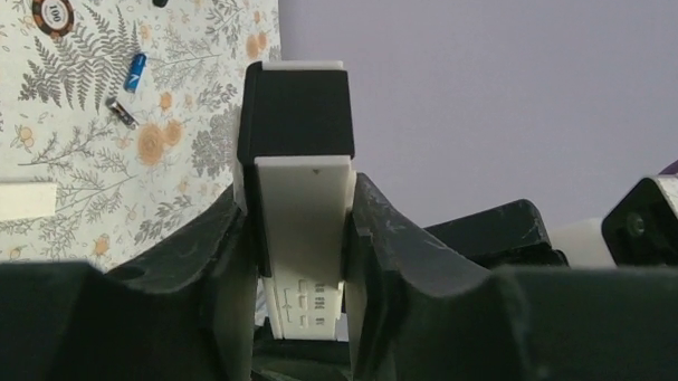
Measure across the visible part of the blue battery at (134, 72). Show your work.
Physical size ~ 4.1 cm
Opposite edges: (129, 90), (141, 54)
Size in the image = sqrt((141 - 129)**2 + (90 - 54)**2) = 38 px
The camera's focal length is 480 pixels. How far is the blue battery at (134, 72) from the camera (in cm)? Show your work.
Distance from the camera = focal length * physical size / size in the image = 480 * 4.1 / 38 = 51.8 cm
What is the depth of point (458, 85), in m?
0.789
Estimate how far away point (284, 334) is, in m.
0.158
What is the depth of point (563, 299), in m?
0.033
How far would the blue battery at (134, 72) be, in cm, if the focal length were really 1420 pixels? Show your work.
Distance from the camera = focal length * physical size / size in the image = 1420 * 4.1 / 38 = 153.2 cm
